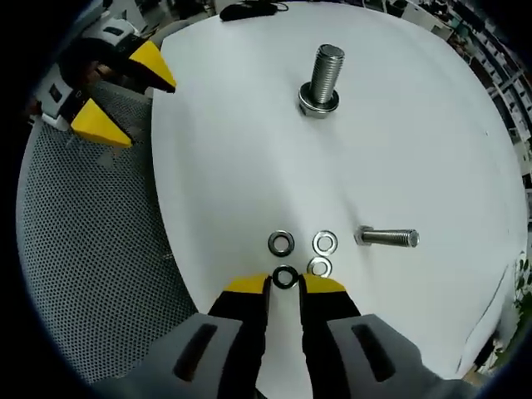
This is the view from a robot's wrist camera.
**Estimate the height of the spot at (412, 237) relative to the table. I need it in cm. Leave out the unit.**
6.0

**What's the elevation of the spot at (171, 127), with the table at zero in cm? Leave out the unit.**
0.0

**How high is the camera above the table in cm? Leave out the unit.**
13.2

